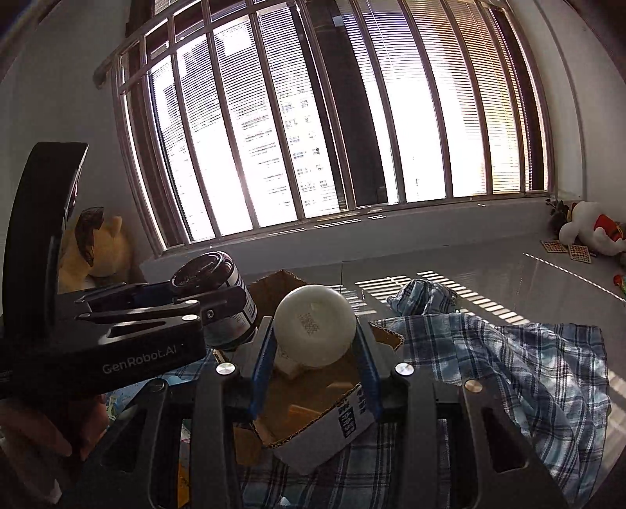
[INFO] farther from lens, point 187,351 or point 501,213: Point 501,213
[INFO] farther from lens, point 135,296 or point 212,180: Point 212,180
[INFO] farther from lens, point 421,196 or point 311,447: Point 421,196
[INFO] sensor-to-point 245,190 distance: 21.4 inches
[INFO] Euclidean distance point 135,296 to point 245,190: 17.8 inches
